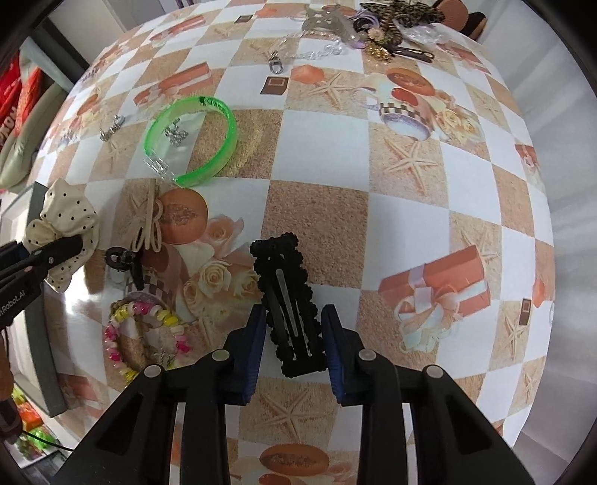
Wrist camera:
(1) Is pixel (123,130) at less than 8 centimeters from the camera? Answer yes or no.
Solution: No.
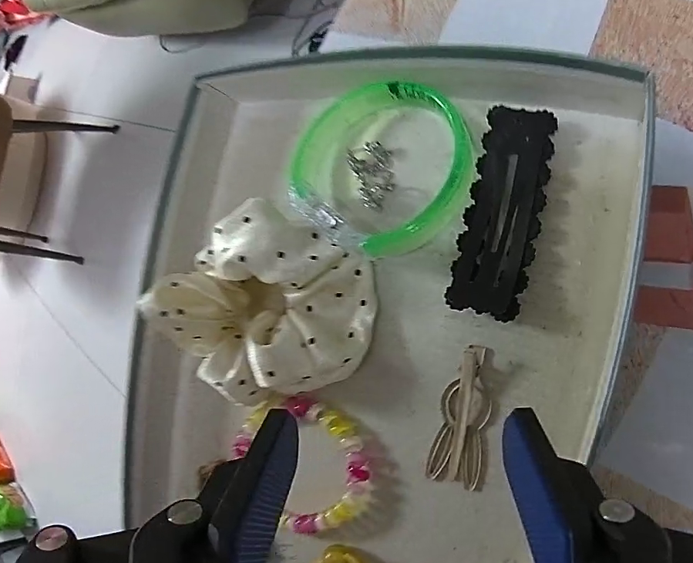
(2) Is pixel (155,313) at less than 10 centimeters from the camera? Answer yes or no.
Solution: No.
